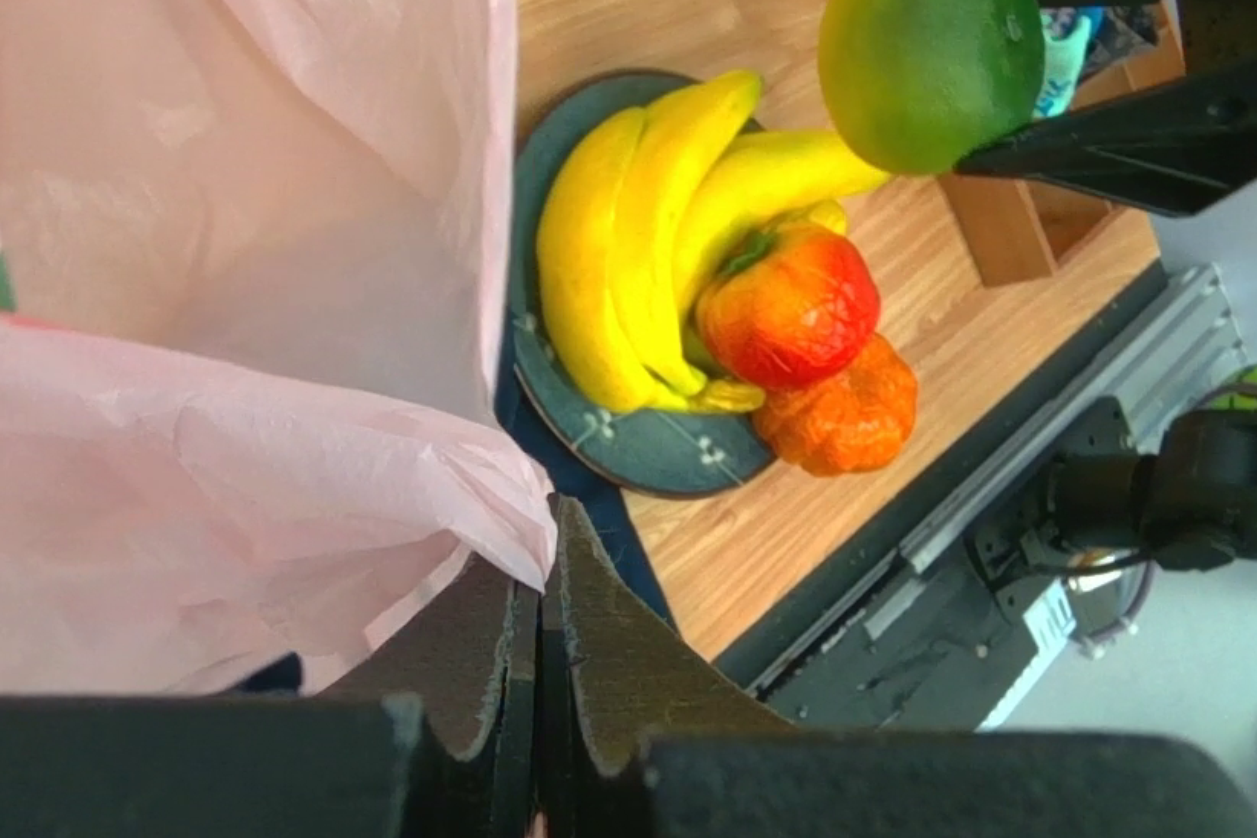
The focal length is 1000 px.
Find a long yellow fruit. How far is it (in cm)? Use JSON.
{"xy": [698, 113], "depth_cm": 42.2}
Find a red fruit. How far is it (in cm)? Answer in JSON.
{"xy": [786, 309], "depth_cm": 40.6}
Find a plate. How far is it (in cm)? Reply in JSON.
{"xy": [664, 454], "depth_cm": 48.0}
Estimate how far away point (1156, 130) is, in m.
0.281
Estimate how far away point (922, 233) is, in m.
0.627
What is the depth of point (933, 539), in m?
0.605
